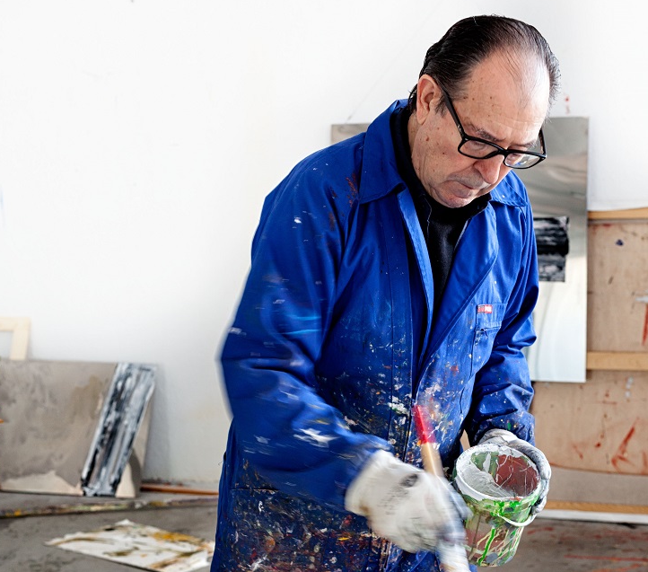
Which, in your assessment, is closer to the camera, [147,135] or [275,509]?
[275,509]

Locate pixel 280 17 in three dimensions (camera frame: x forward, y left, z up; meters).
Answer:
(3.88, 0.22, 1.36)

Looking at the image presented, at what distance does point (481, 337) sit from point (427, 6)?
2.68 m

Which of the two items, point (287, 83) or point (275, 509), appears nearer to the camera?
point (275, 509)

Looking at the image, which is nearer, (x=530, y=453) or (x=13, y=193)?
(x=530, y=453)

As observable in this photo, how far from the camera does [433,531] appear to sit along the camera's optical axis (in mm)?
1178

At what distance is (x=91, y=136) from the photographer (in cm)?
414

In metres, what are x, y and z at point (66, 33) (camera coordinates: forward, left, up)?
(4.10, 1.37, 1.35)

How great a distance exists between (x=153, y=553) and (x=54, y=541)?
1.67ft

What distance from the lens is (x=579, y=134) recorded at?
363 centimetres

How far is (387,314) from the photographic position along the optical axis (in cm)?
136

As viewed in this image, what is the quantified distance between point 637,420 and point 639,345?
0.38 metres

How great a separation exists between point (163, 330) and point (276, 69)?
151 centimetres

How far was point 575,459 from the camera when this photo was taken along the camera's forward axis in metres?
3.80

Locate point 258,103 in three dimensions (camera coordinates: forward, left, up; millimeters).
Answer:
(3945, 335, 939)

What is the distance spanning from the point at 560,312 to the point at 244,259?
1.62m

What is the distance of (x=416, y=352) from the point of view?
140cm

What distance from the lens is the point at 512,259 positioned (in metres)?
1.57

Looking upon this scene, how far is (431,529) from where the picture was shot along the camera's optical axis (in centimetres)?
118

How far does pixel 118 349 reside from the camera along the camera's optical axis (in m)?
4.22

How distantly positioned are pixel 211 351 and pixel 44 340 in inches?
38.6
